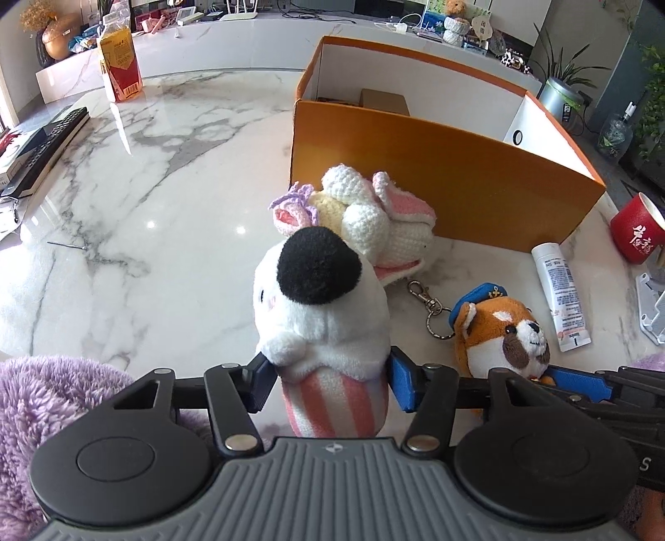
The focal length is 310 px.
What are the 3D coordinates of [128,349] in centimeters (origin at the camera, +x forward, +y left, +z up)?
(19.3, 15.5, -5.3)

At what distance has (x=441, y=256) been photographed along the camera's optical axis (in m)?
0.275

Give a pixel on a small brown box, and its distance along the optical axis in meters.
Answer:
[382, 99], 0.343 meters

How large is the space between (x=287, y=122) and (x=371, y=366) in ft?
1.172

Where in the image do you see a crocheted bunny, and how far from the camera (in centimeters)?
[374,217], 19.6 centimeters

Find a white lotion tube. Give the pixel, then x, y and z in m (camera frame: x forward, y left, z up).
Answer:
(560, 295), at (0.246, -0.224, -0.016)

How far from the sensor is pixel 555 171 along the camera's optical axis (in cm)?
20.2

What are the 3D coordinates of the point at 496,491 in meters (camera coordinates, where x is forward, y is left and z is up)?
(0.042, -0.030, -0.039)

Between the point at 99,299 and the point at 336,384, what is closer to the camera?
the point at 336,384

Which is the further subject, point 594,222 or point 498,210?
point 594,222

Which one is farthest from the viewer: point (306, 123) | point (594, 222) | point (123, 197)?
point (594, 222)

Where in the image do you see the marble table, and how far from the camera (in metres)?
[158, 187], 0.285 metres

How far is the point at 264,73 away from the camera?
464 mm

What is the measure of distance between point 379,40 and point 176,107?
1392 millimetres

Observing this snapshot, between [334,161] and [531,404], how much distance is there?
0.669 feet

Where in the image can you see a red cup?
[638, 227]

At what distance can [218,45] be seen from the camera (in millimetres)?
1243

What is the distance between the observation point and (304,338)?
10.7 centimetres

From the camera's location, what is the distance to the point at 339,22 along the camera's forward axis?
1195mm

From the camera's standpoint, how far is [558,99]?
3.724 ft

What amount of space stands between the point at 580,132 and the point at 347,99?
2.508m

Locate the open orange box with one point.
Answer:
[440,183]

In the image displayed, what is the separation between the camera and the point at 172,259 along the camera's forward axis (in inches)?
9.46
